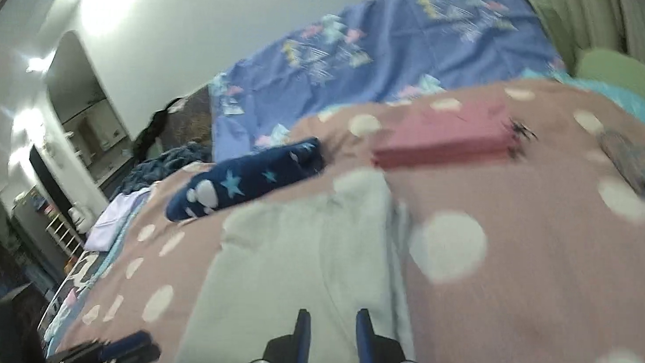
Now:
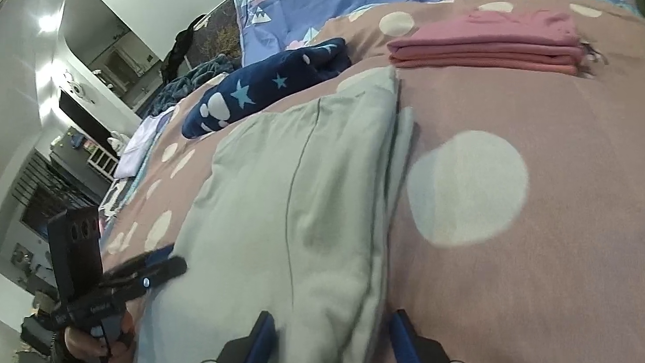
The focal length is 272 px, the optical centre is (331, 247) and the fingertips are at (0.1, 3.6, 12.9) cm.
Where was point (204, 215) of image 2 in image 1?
[227, 285]
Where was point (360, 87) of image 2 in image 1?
[362, 187]
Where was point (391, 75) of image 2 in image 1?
[384, 177]
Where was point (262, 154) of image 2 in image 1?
[278, 236]
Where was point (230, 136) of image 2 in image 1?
[235, 221]
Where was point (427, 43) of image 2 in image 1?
[401, 149]
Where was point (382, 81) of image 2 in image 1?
[379, 182]
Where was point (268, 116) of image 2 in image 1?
[277, 206]
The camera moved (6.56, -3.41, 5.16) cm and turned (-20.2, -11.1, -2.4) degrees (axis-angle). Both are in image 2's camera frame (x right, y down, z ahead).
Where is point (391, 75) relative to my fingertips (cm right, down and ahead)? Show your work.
Match in image 1: (384, 177)
Lens distortion: too large to triangulate
Depth by eye ~ 19.0 cm
Right of the camera ~ 5.1 cm
Down from the camera ~ -14.4 cm
From the fingertips = (right, down, depth) - fingertips = (5.1, -14.4, 19.0) - (0.1, 3.6, 12.9) = (5.0, -18.0, 6.1) cm
Between the fingers? no
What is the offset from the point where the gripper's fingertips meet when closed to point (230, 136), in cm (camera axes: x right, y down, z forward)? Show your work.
Match in image 1: (235, 221)
Lens distortion: too large to triangulate
Depth by eye ~ 28.0 cm
Right of the camera ~ -11.7 cm
Down from the camera ~ -12.9 cm
From the fingertips = (right, down, depth) - fingertips = (-11.7, -12.9, 28.0) - (0.1, 3.6, 12.9) = (-11.8, -16.5, 15.1) cm
Between the fingers? no
